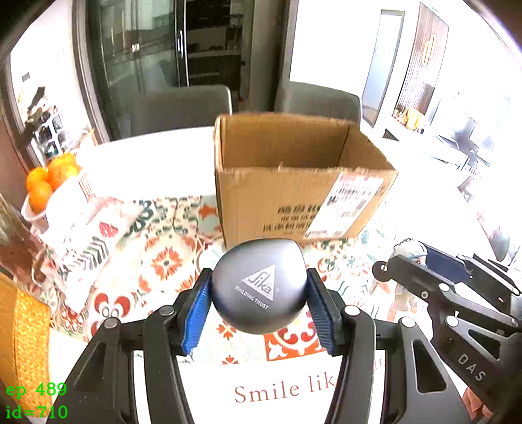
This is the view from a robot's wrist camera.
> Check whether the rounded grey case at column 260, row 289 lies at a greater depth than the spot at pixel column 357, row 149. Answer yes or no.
No.
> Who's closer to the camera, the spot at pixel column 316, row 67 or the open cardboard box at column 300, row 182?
The open cardboard box at column 300, row 182.
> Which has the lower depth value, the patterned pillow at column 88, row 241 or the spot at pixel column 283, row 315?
The spot at pixel column 283, row 315.
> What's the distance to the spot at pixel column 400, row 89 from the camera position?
1.706 metres.
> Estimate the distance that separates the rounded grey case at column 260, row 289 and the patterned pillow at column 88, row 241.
0.305 metres.
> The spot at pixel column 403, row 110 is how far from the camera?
1.933 metres.
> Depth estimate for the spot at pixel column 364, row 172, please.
0.208 metres.
